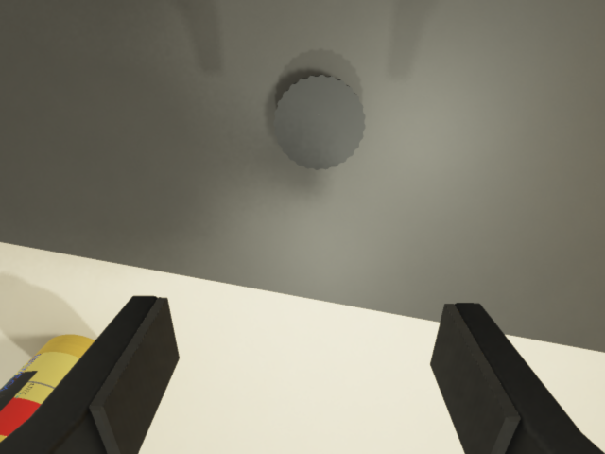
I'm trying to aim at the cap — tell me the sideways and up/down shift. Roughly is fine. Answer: 0.01 m to the right, 0.03 m up
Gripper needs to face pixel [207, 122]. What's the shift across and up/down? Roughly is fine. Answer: 0.05 m to the left, 0.03 m up
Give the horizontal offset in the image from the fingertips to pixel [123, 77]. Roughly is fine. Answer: 0.08 m to the left
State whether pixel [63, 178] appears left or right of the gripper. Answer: left
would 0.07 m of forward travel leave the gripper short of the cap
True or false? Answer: true
